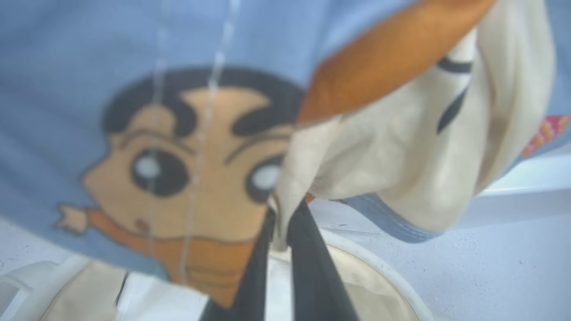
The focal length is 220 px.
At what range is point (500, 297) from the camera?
489mm

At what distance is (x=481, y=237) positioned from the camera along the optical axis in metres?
0.553

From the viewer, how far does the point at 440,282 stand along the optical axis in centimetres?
46.3
